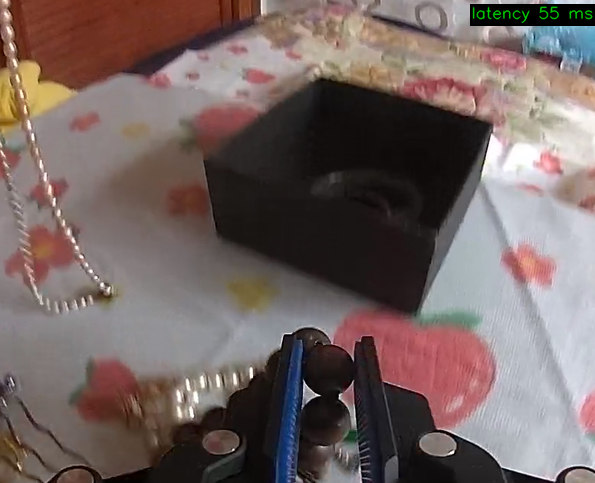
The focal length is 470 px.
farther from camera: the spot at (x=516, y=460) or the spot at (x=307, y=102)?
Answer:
the spot at (x=307, y=102)
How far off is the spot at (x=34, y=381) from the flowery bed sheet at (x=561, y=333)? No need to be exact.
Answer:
28cm
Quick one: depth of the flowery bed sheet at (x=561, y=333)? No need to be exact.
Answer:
22cm
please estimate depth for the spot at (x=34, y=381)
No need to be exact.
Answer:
21cm
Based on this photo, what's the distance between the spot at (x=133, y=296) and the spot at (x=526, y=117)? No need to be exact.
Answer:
103cm
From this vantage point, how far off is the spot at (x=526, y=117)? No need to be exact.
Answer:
100cm
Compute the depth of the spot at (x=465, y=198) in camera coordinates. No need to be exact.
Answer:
25cm
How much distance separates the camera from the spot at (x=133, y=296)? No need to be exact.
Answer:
25cm
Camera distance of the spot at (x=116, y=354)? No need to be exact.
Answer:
22cm
